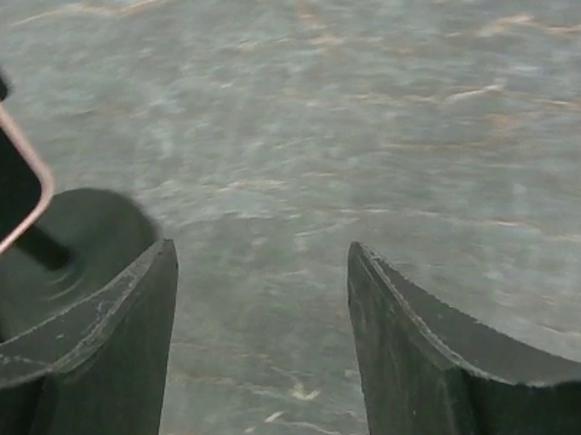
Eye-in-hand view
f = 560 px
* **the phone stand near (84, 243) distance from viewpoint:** 0.341 metres
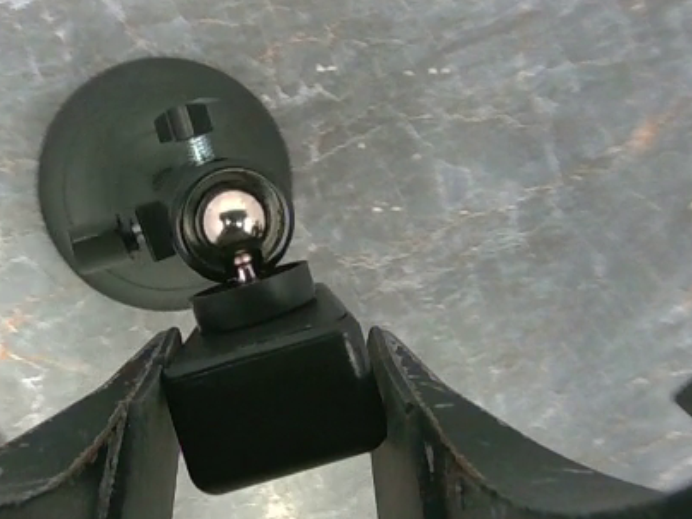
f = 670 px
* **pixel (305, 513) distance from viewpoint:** 0.336 metres
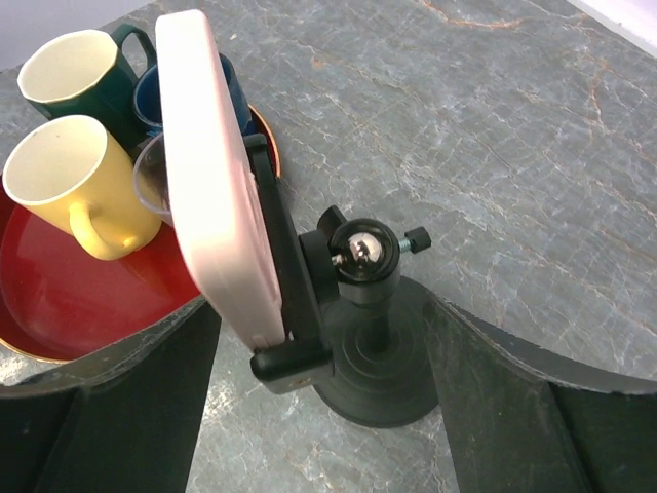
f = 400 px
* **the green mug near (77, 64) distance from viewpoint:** 0.336 metres
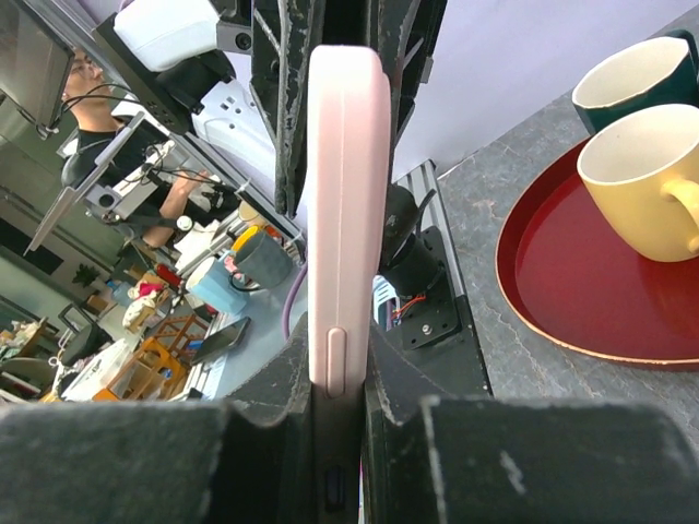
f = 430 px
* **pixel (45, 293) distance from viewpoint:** 4.280 metres
